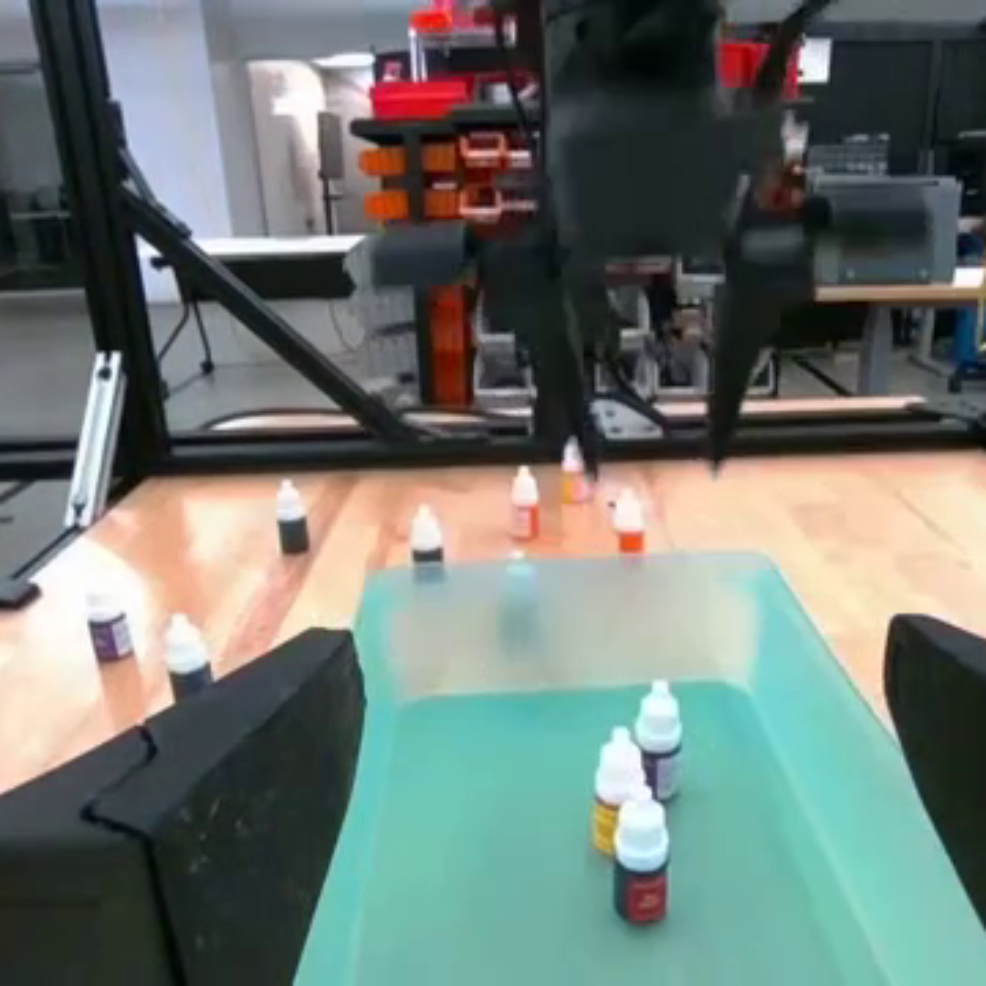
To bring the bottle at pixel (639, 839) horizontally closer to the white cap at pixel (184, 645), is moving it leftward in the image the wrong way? no
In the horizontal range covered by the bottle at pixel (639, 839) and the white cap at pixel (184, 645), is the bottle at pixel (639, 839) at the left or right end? right
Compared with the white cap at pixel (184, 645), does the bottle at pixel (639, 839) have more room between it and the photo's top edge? yes
